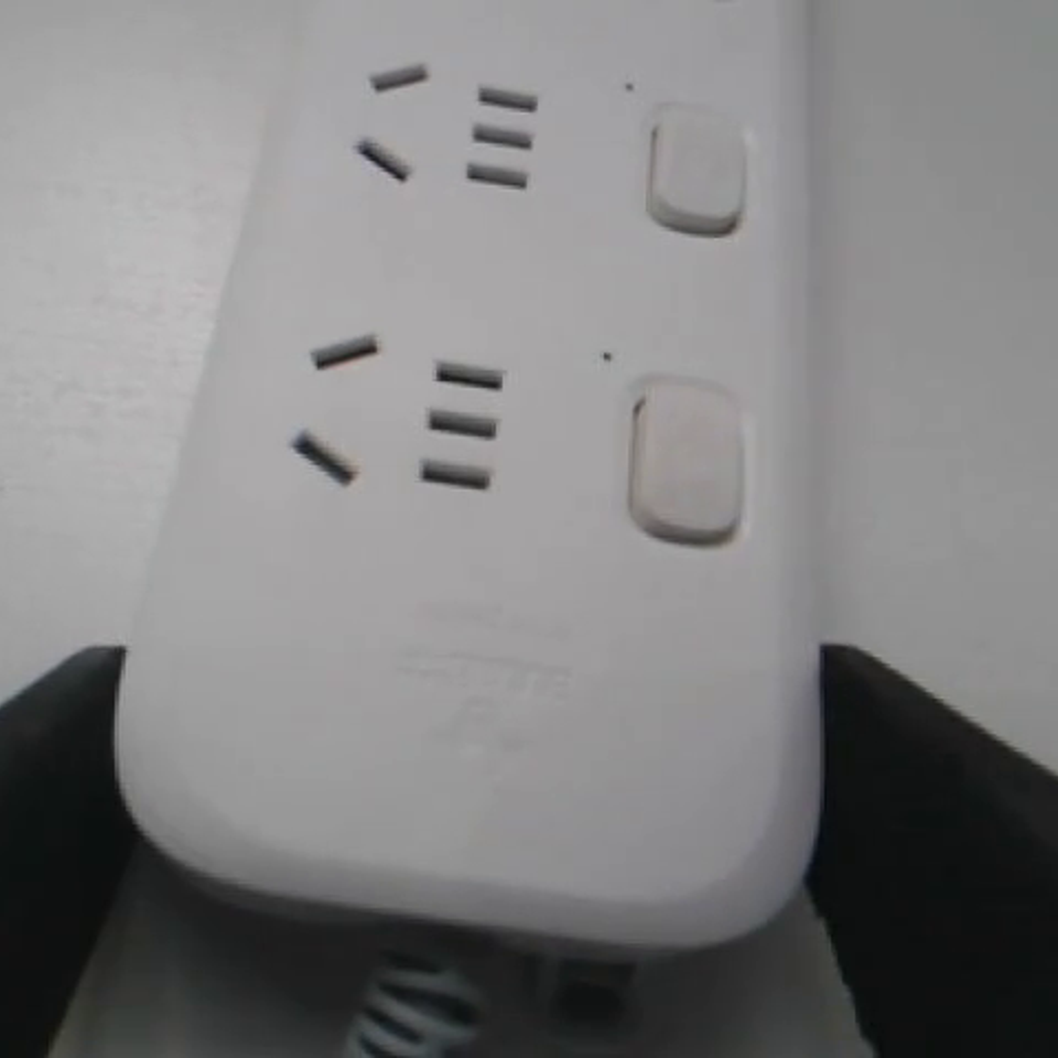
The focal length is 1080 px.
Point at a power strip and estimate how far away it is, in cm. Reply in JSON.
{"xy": [474, 651], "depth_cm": 10.8}
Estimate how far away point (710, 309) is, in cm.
13.2
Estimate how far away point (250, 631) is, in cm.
10.7
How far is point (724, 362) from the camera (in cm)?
13.0
